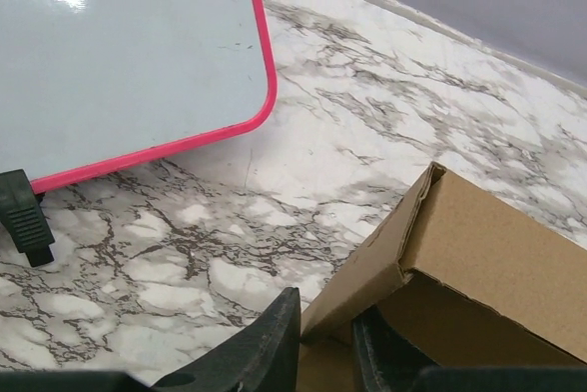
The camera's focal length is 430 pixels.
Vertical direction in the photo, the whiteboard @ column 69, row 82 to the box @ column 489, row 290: down.
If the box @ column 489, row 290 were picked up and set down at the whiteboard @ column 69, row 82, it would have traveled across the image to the left.
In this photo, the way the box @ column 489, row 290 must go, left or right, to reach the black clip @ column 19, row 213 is left.
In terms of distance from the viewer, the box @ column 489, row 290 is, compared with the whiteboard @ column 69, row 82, closer.
